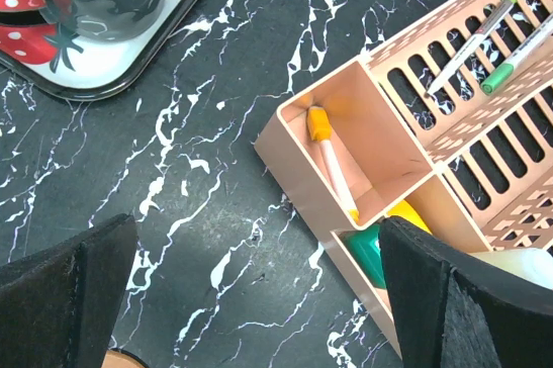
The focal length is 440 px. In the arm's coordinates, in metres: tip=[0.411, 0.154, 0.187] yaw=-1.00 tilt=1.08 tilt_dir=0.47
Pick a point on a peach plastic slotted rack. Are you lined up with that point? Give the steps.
Peach plastic slotted rack: pixel (552, 164)
Where the gripper would land if lowered vertically: (219, 244)
Gap right in the image ≈ 0.285 m
Gap up in the image ≈ 0.069 m
Image right, in the arm's axes = (cos(yaw), sin(yaw)) = (cos(-1.00), sin(-1.00)) = (0.540, -0.841)
Image up, in the arm's axes = (-sin(yaw), cos(yaw)) = (0.841, 0.540)
Move = gap right × image right + gap up × image up = 0.285 × (0.540, -0.841) + 0.069 × (0.841, 0.540) = (0.212, -0.202) m
Goal = tip + move = (0.411, 0.154) + (0.212, -0.202) = (0.623, -0.048) m
Length of the move = √(0.212² + (-0.202)²) = 0.293 m
Lined up (within 0.02 m)? 0.293 ≥ 0.02, so no
